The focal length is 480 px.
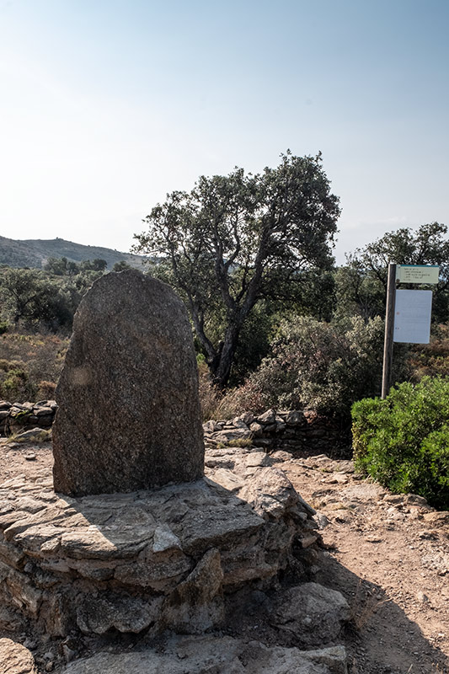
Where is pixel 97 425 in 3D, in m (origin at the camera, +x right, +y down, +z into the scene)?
(-1.01, 0.70, 3.83)

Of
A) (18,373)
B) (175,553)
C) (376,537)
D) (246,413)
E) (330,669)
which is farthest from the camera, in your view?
(18,373)

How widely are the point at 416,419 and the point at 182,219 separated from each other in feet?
37.7

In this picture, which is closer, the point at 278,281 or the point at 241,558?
the point at 241,558

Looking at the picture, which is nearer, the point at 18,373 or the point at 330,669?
the point at 330,669

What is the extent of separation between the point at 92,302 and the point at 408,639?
130 inches

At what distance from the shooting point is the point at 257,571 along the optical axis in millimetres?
3348

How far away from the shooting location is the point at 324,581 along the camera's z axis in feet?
12.5

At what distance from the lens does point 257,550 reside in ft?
11.1

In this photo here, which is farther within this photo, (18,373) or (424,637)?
(18,373)

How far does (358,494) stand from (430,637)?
239 centimetres

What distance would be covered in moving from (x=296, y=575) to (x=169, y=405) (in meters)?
1.63

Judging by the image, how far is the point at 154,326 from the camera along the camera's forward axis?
3.83 meters

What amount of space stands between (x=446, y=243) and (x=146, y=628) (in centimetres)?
1931

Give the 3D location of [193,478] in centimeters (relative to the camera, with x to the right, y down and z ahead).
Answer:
(-26, 118, 402)

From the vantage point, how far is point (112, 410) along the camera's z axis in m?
3.81

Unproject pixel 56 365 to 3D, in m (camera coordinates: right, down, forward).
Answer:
(-4.45, 0.74, 12.70)

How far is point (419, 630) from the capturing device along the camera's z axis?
3297mm

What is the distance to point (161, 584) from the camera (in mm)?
3016

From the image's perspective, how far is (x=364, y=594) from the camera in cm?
366

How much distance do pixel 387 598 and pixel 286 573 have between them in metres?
0.78

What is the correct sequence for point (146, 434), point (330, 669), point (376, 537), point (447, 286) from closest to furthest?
point (330, 669)
point (146, 434)
point (376, 537)
point (447, 286)

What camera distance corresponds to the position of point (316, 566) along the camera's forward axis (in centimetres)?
390
